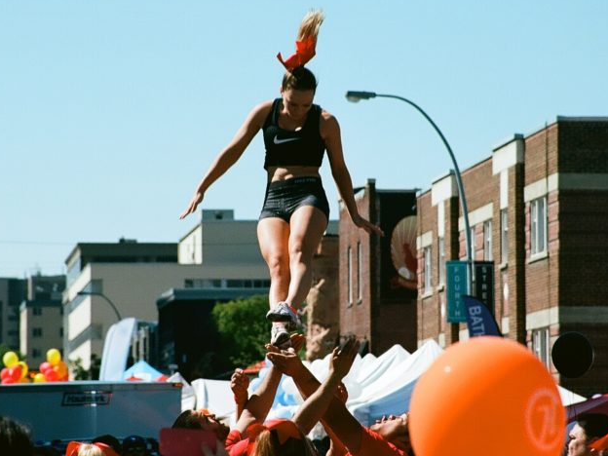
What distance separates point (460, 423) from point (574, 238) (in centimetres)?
3165

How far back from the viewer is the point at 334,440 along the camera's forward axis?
22.6 ft

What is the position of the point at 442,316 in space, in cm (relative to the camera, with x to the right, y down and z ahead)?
(444, 282, 4544)

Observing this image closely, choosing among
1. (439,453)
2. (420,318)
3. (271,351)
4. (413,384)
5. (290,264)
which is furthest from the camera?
(420,318)

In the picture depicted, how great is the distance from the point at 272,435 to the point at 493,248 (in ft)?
117

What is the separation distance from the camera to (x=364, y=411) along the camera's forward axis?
20.4 m

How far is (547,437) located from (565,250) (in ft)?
103

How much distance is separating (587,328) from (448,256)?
10.7m

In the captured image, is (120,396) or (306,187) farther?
(120,396)

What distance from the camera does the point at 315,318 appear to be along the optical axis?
214 feet

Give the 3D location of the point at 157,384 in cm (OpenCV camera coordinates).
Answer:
(-217, 232, 2110)

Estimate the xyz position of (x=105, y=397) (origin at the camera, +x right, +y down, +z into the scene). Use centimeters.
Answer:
(-283, 241, 2032)

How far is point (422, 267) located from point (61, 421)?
97.6 ft

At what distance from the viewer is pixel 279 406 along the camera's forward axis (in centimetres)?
2076

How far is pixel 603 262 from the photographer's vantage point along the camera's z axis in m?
35.1

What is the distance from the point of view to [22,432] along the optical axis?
452cm

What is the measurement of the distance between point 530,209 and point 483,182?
3.93 meters

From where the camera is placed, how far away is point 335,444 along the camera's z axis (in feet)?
23.0

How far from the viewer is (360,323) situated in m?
58.3

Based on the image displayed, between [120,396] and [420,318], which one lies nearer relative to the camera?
[120,396]

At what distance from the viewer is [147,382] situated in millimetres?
20990

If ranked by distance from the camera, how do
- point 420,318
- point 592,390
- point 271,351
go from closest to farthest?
point 271,351
point 592,390
point 420,318

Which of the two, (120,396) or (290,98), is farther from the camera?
(120,396)
